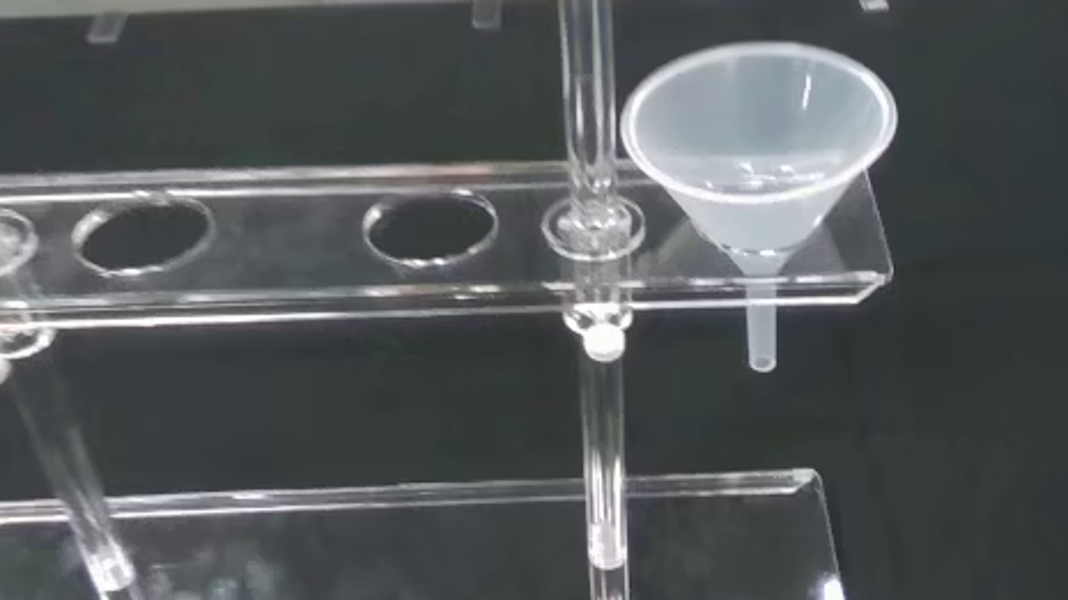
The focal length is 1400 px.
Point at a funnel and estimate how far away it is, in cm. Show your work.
Position in the image: (761, 143)
Endpoints: (623, 119), (820, 222)
Apparent size = sqrt((820 - 623)**2 + (222 - 119)**2) = 222 px
True size ~ 7.3 cm
Distance from the camera = focal length * true size / apparent size = 1400 * 7.3 / 222 = 46.0 cm
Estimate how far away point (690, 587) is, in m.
0.598
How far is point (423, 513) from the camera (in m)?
0.630
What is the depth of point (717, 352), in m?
0.713
